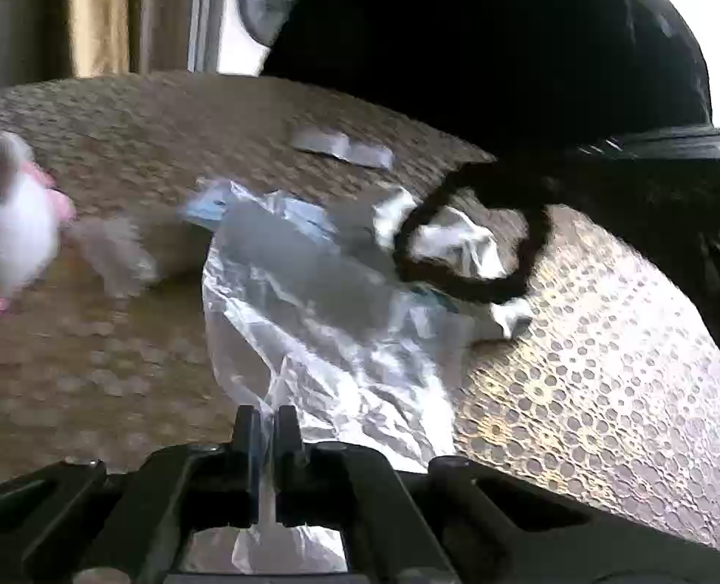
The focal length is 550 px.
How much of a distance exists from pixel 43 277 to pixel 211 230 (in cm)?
11.2

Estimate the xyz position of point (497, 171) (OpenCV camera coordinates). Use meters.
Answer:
(0.057, -0.049, 0.220)

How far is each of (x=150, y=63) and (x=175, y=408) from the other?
1.57 m

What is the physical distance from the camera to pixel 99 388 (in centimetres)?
25.7

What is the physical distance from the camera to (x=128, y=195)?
1.287 feet

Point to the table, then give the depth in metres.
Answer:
[93,379], 0.261 metres

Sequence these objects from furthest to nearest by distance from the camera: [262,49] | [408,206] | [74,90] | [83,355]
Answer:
[262,49] > [74,90] > [408,206] > [83,355]

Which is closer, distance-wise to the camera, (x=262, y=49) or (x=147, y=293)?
(x=147, y=293)

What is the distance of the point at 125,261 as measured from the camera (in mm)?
313

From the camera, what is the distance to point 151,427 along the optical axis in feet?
0.82

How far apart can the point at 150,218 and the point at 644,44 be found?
2.370 feet

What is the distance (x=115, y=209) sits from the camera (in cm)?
37.6

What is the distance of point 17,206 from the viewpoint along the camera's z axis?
0.25 m

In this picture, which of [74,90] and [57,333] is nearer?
[57,333]

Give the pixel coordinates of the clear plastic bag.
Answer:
[314, 305]

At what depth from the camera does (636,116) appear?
0.70 meters

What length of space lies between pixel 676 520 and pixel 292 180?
0.39 meters

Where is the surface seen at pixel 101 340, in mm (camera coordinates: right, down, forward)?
(-141, 27, 281)

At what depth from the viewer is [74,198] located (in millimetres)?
376
